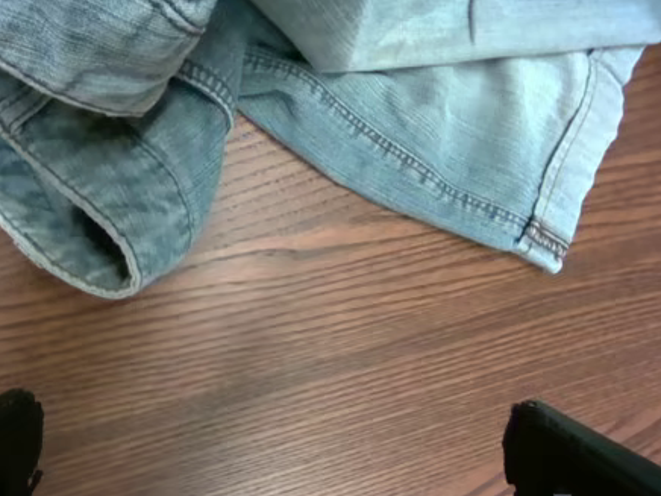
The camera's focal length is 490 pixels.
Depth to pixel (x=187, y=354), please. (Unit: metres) 0.251 metres
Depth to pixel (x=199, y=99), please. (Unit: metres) 0.221 metres
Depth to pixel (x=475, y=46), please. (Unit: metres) 0.289 metres
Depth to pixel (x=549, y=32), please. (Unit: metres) 0.300 metres
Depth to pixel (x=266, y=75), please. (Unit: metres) 0.258 metres
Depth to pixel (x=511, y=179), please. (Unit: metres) 0.302 metres
